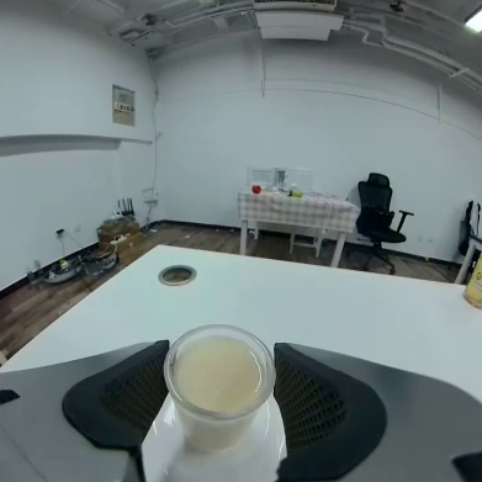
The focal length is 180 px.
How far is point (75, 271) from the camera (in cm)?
147.4
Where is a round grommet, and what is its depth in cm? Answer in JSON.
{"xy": [178, 275], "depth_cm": 29.5}
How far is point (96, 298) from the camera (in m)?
0.240
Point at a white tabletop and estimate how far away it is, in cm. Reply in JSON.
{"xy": [354, 303], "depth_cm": 22.5}
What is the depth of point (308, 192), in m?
1.721
